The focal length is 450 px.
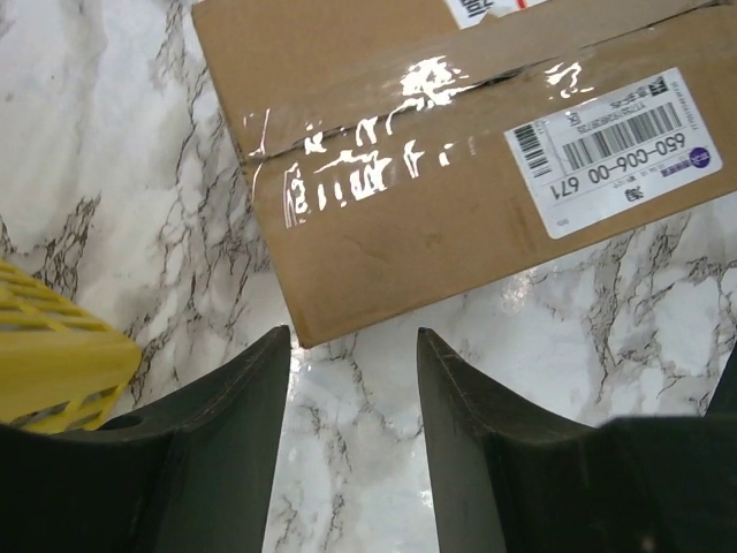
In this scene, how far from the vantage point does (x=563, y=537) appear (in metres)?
0.044

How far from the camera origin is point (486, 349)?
26.2 centimetres

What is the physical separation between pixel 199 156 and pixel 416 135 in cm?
15.4

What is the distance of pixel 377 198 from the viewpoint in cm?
16.8

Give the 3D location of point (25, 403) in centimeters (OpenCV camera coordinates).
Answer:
(-11.7, 4.1, 15.1)

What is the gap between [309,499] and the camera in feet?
0.833

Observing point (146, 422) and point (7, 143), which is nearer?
point (146, 422)

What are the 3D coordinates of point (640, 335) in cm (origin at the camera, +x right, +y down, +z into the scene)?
(15.9, 3.2, 26.4)

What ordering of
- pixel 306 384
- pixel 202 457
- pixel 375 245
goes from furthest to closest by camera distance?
pixel 306 384
pixel 375 245
pixel 202 457

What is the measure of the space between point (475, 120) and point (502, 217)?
1.52 inches

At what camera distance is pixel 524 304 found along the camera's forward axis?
26.4 cm

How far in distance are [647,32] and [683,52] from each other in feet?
0.053

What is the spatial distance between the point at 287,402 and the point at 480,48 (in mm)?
201

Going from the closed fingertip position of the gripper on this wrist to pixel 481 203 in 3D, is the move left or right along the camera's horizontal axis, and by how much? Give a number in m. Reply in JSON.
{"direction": "right", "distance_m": 0.048}

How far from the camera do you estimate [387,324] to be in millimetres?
261

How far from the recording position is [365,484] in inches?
10.04

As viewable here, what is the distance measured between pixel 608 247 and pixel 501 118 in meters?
0.139

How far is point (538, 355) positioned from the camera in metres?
0.262

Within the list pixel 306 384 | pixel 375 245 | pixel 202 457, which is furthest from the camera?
pixel 306 384

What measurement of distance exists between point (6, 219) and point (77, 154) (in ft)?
0.183

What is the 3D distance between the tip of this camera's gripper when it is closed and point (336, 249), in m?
0.036

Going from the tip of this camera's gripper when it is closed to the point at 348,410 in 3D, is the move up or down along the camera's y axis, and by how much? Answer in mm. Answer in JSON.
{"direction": "down", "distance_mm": 55}

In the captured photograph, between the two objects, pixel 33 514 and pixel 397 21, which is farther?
pixel 397 21

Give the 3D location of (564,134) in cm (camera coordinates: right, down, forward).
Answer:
(7.4, -5.7, 17.2)

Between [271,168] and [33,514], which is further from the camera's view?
[271,168]

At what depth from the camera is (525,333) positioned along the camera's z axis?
0.862 feet

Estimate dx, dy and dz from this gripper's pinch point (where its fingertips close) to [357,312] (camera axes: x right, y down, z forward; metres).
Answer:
(0.001, -0.007, 0.016)
